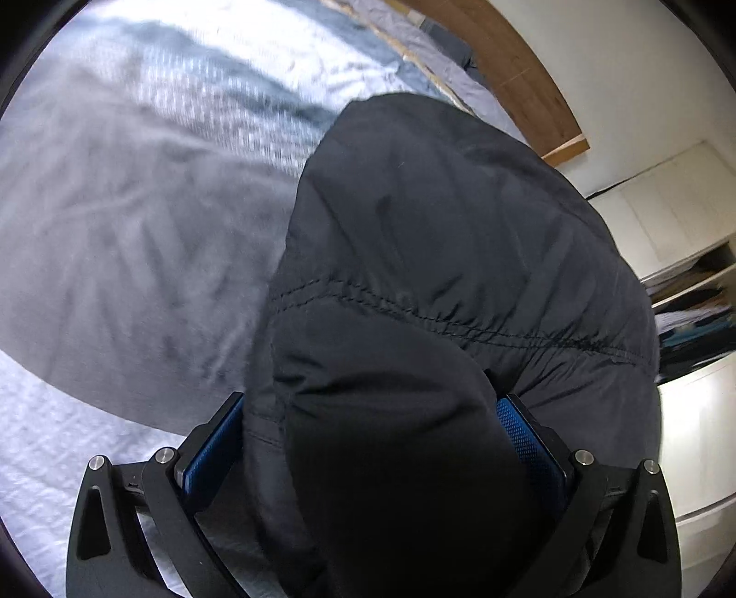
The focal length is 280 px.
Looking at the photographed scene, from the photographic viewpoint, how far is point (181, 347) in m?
0.090

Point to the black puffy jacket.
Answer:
(437, 285)

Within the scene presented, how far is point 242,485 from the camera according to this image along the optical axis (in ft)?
0.285

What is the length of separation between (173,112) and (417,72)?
71.4 centimetres

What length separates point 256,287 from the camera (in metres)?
0.121

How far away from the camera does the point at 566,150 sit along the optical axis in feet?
4.065

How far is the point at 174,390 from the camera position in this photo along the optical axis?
0.083m

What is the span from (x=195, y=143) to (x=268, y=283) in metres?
0.094

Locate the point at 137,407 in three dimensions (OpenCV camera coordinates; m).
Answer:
(-0.084, 0.033, 0.071)

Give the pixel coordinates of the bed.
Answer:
(115, 229)

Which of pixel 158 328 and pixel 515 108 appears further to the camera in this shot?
pixel 515 108

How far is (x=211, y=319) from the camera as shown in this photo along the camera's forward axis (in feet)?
0.334

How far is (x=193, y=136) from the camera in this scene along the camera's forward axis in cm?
11.1

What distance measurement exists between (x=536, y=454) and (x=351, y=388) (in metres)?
0.066

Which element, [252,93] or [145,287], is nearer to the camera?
[145,287]

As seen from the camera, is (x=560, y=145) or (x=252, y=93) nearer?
(x=252, y=93)

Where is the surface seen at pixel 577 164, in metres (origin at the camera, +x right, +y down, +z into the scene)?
(1.390, -1.015, 1.363)

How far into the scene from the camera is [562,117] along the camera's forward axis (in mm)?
1070
